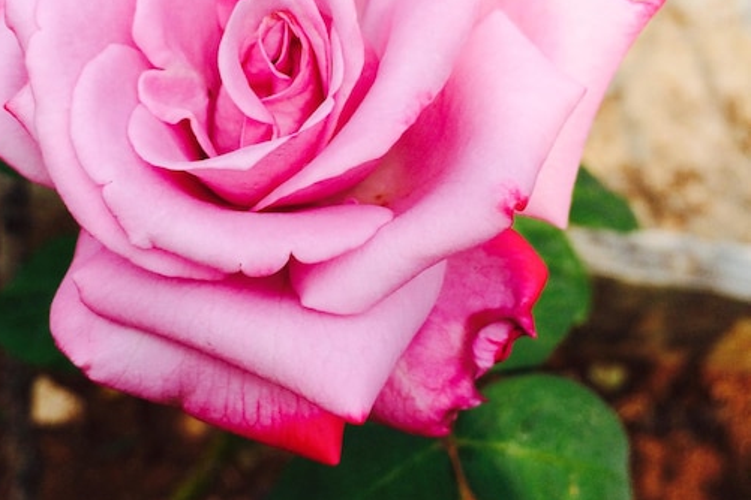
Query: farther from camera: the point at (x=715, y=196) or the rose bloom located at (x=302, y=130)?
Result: point at (x=715, y=196)
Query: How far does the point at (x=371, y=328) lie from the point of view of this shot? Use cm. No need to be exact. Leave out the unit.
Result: 20
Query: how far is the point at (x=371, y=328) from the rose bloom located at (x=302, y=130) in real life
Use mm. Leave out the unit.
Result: 29
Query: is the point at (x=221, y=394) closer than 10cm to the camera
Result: No.
